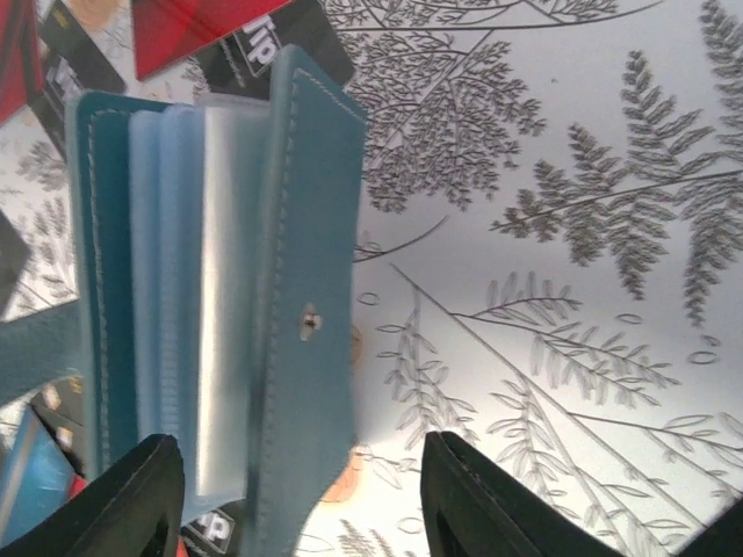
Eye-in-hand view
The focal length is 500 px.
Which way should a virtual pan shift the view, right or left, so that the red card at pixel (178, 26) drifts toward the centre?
Left

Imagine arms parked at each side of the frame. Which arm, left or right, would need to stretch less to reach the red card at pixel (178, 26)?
Left

